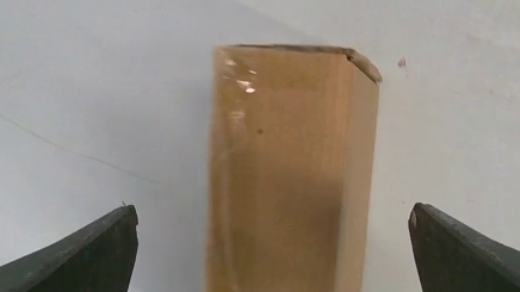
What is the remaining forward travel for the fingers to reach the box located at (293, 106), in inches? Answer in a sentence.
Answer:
Only counting the approach direction, the box located at (293, 106) is forward of the fingertip plane by 1.3 in.
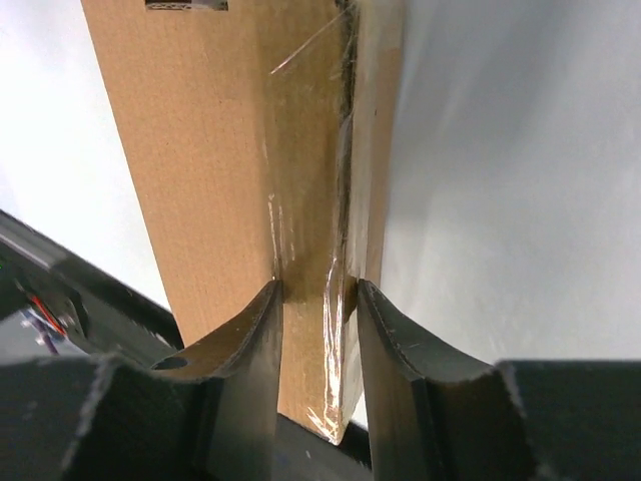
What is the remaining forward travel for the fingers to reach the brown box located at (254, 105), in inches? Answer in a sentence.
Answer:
Only counting the approach direction, the brown box located at (254, 105) is forward of the fingertip plane by 0.9 in.
